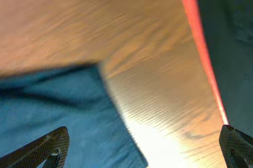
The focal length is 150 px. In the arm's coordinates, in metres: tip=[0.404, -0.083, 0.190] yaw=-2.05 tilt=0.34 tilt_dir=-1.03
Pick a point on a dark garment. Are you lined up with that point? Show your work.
Dark garment: pixel (248, 54)
Where the gripper would land: (123, 86)
Error right in the picture ~ 0.258 m
Error up in the picture ~ 0.064 m
Picture right, in the arm's axes = (cos(yaw), sin(yaw)) = (cos(-2.05), sin(-2.05)) = (-0.461, -0.887)
Picture up, in the arm's axes = (-sin(yaw), cos(yaw)) = (0.887, -0.461)
Move = error right * picture right + error up * picture up = 0.258 * (-0.461, -0.887) + 0.064 * (0.887, -0.461) = (-0.062, -0.258) m
Goal = tip + move = (0.404, -0.083) + (-0.062, -0.258) = (0.342, -0.341) m
Distance to move = sqrt((-0.062)**2 + (-0.258)**2) = 0.265 m
Lined up (within 0.02 m)? 0.265 >= 0.02, so no
